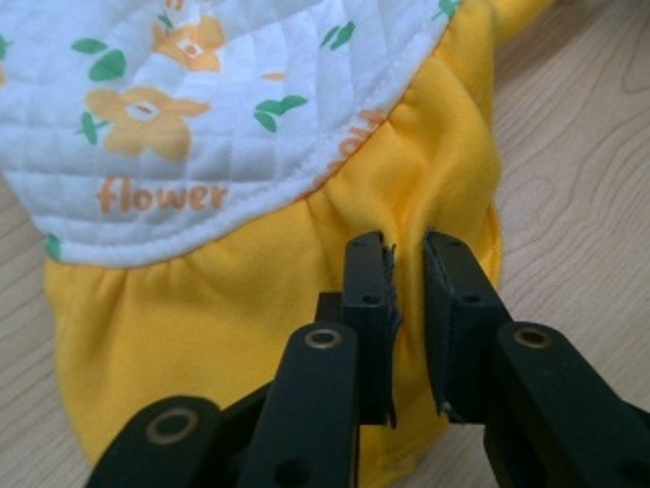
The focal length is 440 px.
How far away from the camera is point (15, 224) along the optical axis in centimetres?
16.0

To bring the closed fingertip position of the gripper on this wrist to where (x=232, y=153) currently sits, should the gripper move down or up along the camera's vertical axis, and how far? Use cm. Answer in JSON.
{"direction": "up", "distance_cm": 2.9}

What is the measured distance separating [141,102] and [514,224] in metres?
0.12

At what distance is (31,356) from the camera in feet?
0.45

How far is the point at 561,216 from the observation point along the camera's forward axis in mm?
136

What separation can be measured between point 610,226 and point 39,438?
0.586ft

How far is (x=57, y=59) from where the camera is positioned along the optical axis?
5.15 inches

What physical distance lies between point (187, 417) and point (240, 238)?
0.05m

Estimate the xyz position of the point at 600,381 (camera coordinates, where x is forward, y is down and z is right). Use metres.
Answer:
(0.056, 0.018, 0.037)

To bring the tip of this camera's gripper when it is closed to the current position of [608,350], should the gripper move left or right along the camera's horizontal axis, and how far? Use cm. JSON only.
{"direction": "right", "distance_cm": 6.1}

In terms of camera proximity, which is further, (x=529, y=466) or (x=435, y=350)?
(x=435, y=350)

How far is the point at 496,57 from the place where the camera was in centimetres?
17.1

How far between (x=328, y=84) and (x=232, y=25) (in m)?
0.06

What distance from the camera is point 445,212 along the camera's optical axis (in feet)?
0.32

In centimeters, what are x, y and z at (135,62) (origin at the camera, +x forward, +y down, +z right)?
(13.8, -5.5, -5.8)

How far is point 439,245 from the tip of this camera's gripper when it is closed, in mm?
24

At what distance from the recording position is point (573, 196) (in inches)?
5.48

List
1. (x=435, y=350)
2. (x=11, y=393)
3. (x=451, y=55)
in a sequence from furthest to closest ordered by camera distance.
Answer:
(x=11, y=393), (x=451, y=55), (x=435, y=350)

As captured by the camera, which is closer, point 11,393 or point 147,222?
point 147,222

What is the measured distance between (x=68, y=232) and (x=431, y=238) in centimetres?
9.4

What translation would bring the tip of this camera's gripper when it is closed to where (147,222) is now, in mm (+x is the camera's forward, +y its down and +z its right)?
(1, -13, -62)

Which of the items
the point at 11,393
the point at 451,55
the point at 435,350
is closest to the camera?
the point at 435,350

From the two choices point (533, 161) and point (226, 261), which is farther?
point (533, 161)

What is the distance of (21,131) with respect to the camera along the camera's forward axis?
0.12 m

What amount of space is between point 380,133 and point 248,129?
33 mm

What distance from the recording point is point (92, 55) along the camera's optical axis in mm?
134

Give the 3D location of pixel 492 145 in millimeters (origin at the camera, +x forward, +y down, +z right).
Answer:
(97, -22, 38)
